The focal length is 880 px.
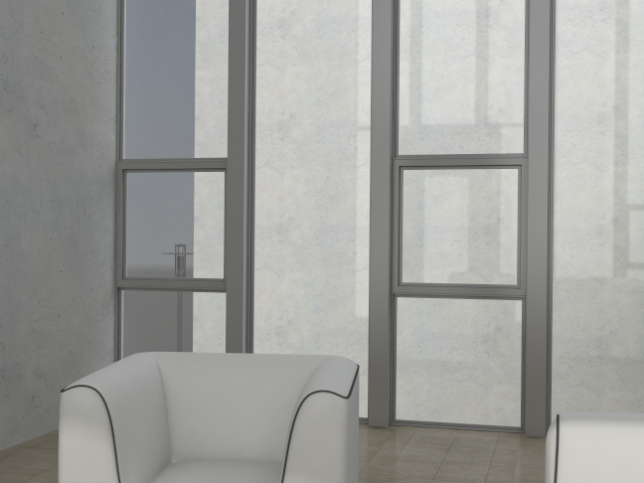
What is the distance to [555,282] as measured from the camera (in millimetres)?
5084

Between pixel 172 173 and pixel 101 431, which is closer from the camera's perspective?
pixel 101 431

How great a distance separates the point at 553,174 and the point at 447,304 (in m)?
0.98

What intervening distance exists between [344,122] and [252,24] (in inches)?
34.1

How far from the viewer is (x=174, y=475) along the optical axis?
2708mm

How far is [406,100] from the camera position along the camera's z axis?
17.4 feet

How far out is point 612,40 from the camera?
5004 mm

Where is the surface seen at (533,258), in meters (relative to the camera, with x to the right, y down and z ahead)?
(1.20, 0.10, 5.00)

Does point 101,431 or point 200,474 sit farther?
point 200,474

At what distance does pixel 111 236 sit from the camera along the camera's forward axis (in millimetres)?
5720

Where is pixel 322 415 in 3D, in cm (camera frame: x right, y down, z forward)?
(0, 47, 240)

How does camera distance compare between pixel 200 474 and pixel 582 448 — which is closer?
pixel 582 448

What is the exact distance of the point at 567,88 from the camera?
5068mm

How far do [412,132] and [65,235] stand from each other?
2.15 meters

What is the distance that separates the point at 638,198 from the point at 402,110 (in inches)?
57.5

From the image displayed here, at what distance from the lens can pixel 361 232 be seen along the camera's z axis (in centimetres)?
538

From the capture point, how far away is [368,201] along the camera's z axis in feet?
17.6

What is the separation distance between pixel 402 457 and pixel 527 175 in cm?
178

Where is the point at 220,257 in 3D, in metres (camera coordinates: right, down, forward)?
(-0.65, 0.10, 5.62)

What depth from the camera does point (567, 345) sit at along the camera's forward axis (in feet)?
16.6

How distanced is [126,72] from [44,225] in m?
1.33

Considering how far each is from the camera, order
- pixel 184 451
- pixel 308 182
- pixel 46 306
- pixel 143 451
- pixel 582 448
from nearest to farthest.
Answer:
pixel 582 448
pixel 143 451
pixel 184 451
pixel 46 306
pixel 308 182

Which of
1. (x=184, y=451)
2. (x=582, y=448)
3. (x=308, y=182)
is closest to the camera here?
(x=582, y=448)
